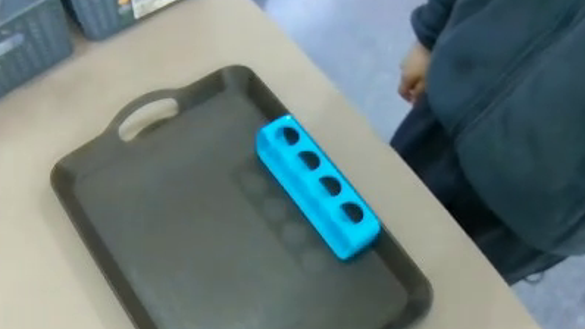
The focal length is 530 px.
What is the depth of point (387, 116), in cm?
174.4
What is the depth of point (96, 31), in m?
0.683
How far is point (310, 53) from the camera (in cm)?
182.1
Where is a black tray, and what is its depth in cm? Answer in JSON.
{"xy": [232, 288], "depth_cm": 57.9}
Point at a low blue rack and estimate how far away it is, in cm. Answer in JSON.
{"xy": [294, 159], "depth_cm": 57.2}
